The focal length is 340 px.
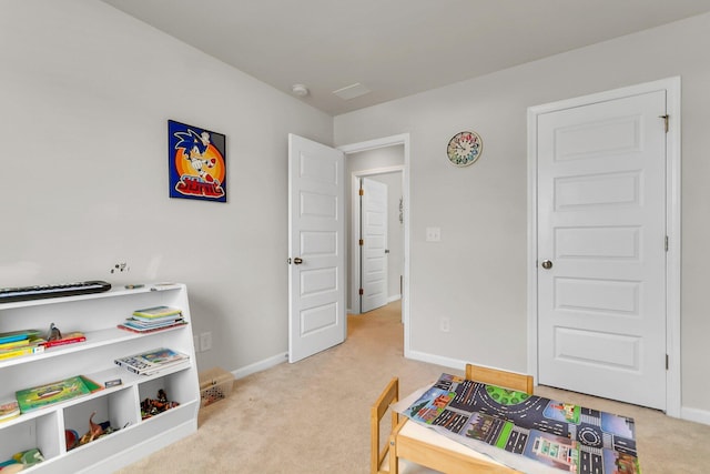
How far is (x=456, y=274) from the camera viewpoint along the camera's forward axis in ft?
9.81

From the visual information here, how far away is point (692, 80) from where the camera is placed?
213cm

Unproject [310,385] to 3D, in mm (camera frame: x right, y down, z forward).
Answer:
(-350, 1158, 2623)

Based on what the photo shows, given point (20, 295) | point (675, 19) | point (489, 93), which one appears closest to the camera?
point (20, 295)

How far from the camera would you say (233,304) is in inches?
108

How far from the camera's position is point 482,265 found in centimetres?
287

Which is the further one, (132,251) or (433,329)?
(433,329)

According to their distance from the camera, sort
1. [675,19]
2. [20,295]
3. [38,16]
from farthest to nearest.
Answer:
[675,19] → [38,16] → [20,295]

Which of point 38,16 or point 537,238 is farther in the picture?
point 537,238

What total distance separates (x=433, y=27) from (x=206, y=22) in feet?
4.79

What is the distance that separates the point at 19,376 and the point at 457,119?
132 inches

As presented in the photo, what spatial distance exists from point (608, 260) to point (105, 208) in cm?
330

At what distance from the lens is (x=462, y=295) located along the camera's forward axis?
296cm

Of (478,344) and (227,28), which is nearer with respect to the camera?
(227,28)

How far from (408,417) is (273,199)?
94.5 inches

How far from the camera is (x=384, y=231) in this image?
5645 mm

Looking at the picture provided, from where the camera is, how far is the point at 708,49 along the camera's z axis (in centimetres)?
209

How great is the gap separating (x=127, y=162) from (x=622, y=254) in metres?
3.32

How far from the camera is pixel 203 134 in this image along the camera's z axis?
8.19ft

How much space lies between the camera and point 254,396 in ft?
8.00

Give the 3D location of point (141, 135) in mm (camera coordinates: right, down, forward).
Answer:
(-1368, -647, 2158)

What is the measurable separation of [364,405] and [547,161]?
2.25 metres

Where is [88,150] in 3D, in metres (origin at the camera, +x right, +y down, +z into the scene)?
(-1.52, -0.49, 1.92)
